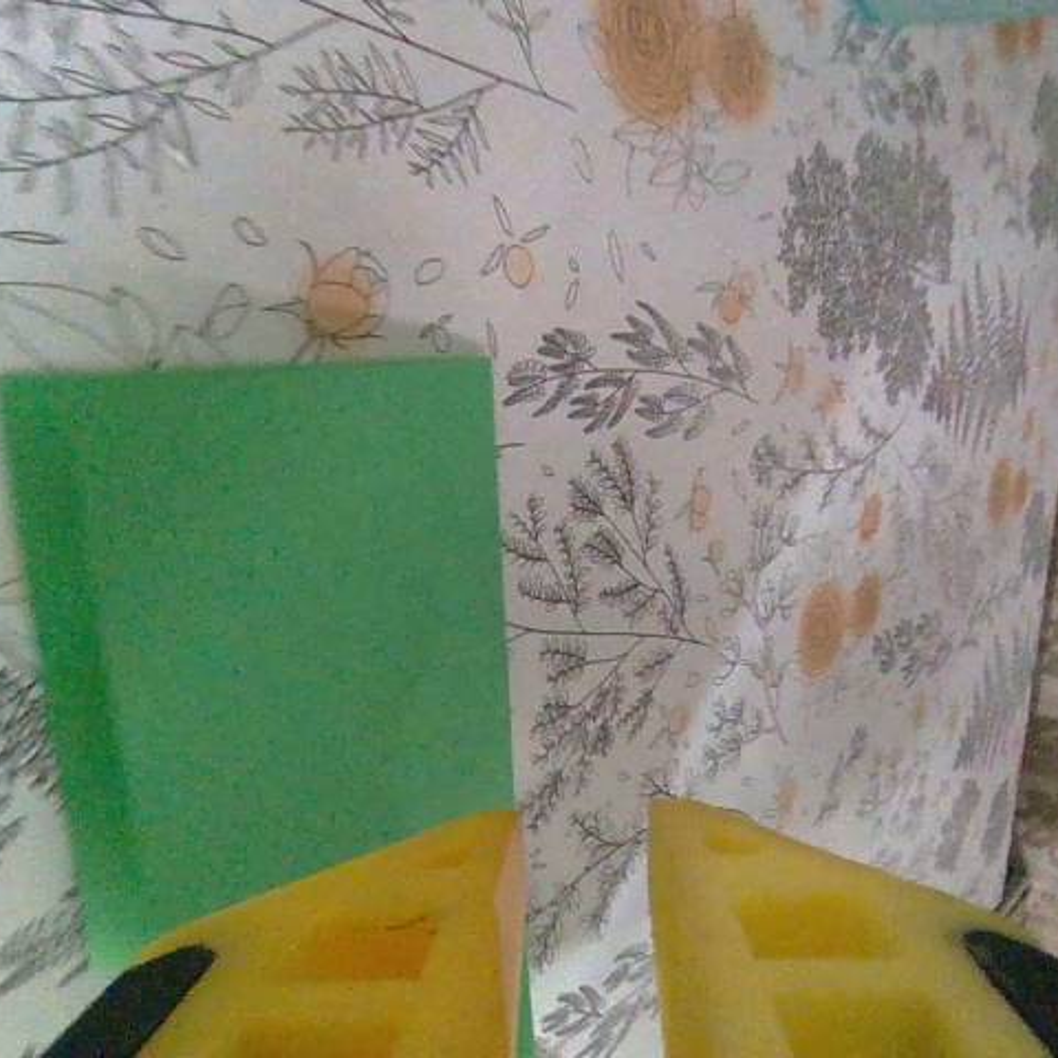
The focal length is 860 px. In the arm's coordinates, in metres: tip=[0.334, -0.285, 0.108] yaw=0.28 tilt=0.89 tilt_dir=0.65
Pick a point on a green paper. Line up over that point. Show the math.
Green paper: at (263, 545)
Spot straight below the gripper: (226, 685)
Offset right in the image ≈ 0.008 m
Offset up in the image ≈ 0.024 m
Image right, in the arm's axes = (cos(yaw), sin(yaw)) = (cos(0.28), sin(0.28)) = (0.961, 0.276)
Image up, in the arm's axes = (-sin(yaw), cos(yaw)) = (-0.276, 0.961)
Move = offset right · image right + offset up · image up = 0.008 · (0.961, 0.276) + 0.024 · (-0.276, 0.961) = (0.001, 0.025) m
Goal = tip + move = (0.334, -0.285) + (0.001, 0.025) = (0.335, -0.260) m
Length of the move = √(0.001² + 0.025²) = 0.025 m
Lined up before moving (within 0.02 m)? 0.025 ≥ 0.02, so no
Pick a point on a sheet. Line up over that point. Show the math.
Sheet: at (757, 247)
Spot straight below the gripper: (226, 685)
Offset right in the image ≈ 0.183 m
Offset up in the image ≈ 0.092 m
Image right, in the arm's axes = (cos(yaw), sin(yaw)) = (cos(0.28), sin(0.28)) = (0.961, 0.276)
Image up, in the arm's axes = (-sin(yaw), cos(yaw)) = (-0.276, 0.961)
Move = offset right · image right + offset up · image up = 0.183 · (0.961, 0.276) + 0.092 · (-0.276, 0.961) = (0.150, 0.139) m
Goal = tip + move = (0.334, -0.285) + (0.150, 0.139) = (0.484, -0.146) m
Length of the move = √(0.150² + 0.139²) = 0.205 m
Lined up before moving (within 0.02 m)? 0.205 ≥ 0.02, so no
